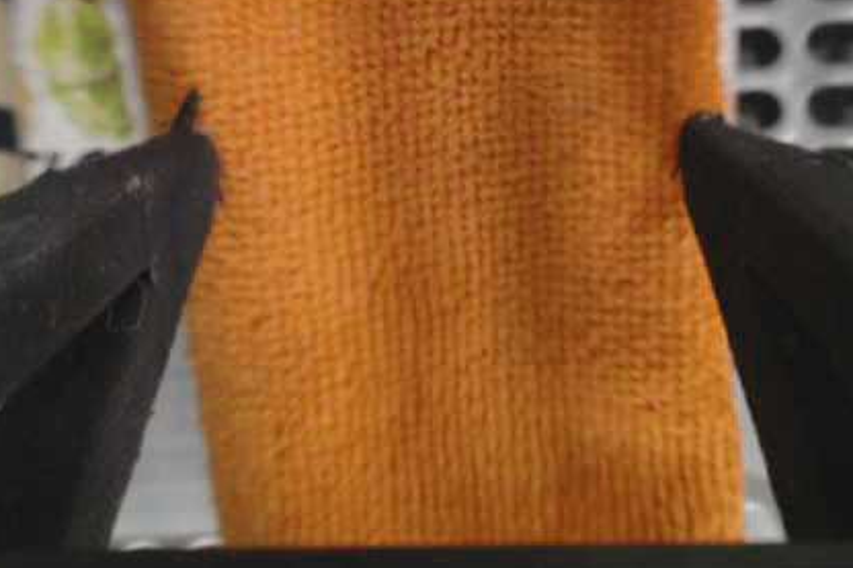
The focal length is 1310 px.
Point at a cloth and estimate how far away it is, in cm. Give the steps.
Position in the image: (437, 62)
Opposite edges: (148, 82), (716, 67)
Span in pixels = sqrt((716 - 148)**2 + (82 - 67)**2) = 568 px
Actual span ~ 7.4 cm
Depth = focal length * actual span / span in pixels = 1310 * 7.4 / 568 = 17.1 cm
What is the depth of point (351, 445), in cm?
16.6
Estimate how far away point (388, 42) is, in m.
0.171
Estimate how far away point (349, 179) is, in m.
0.168
